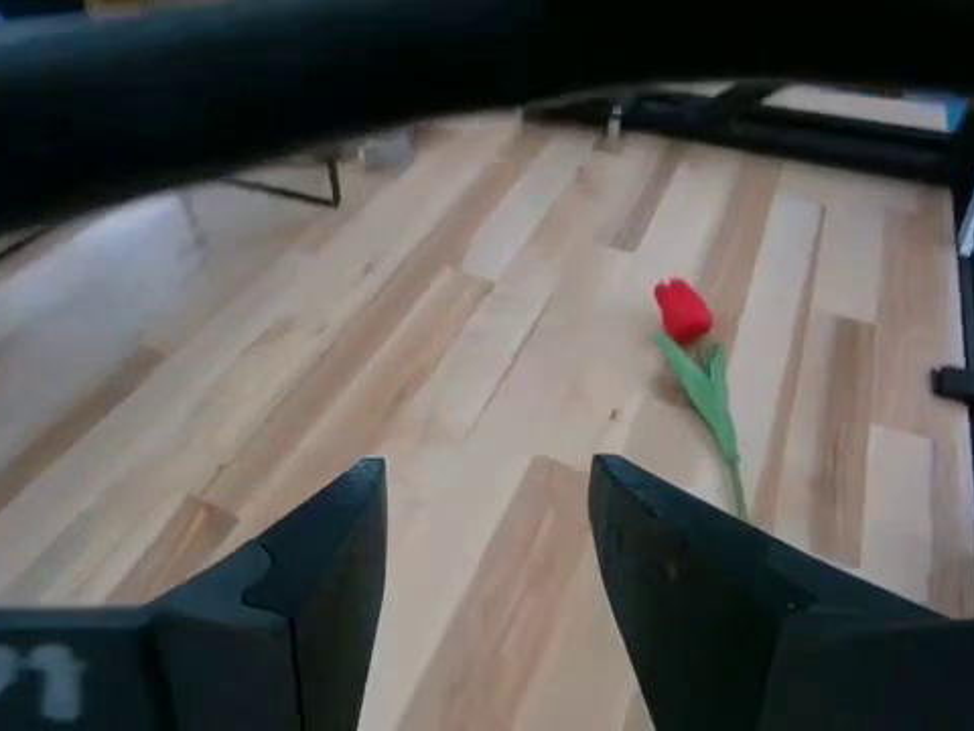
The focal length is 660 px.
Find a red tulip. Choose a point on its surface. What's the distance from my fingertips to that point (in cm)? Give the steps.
Where the fingertips would meet: pixel (495, 486), depth ≈ 11.0 cm
Red tulip: pixel (684, 311), depth ≈ 44.8 cm
Ahead = object depth - fingertip depth = 44.8 - 11.0 = 33.8 cm
Right of the fingertips ≈ 16.1 cm
Down from the fingertips ≈ -6.0 cm
Total distance = √(ahead² + right² + down²) = √(33.8² + 16.1² + (-6.0)²) = 37.9 cm
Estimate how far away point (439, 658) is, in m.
0.312
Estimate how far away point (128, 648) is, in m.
0.034
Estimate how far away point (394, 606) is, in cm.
33.1
